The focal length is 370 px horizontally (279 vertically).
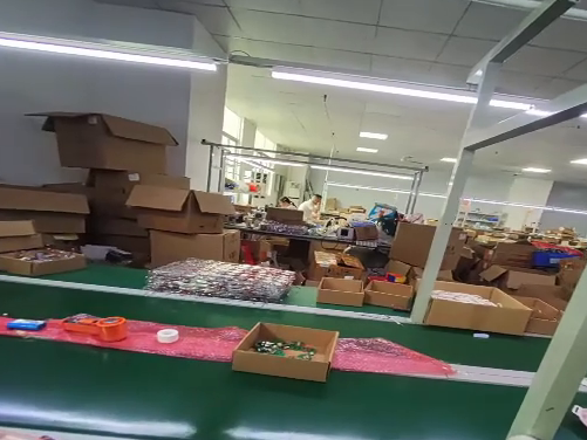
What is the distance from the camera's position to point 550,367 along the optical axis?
0.41 m

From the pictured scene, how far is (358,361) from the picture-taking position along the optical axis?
83.3 cm

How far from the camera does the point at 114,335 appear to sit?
0.92 m

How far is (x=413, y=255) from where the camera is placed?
2983mm

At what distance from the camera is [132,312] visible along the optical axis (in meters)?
1.28

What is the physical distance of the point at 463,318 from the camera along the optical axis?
1.11m

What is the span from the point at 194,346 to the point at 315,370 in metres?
0.33

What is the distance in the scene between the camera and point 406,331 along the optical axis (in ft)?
3.67

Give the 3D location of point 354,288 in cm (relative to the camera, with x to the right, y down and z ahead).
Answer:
(26.2, 38.2, 149.9)

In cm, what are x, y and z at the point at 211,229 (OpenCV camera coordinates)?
(-57.3, 10.8, 281.6)

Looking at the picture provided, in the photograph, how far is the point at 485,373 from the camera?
815 millimetres

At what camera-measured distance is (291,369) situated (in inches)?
29.11

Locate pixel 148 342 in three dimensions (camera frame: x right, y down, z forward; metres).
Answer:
(-0.352, 0.402, 0.910)

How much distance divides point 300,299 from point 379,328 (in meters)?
0.36
